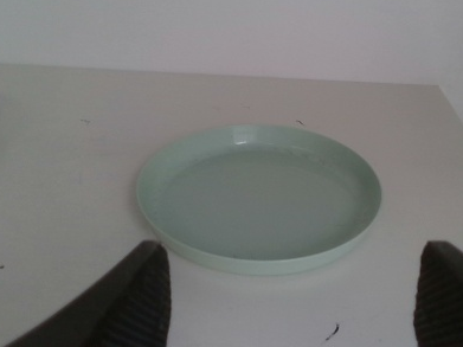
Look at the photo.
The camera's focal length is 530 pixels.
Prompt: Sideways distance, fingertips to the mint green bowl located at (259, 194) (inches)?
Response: Close to 0.6 in left.

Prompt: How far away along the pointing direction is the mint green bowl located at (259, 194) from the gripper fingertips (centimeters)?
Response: The mint green bowl located at (259, 194): 28.4 cm.

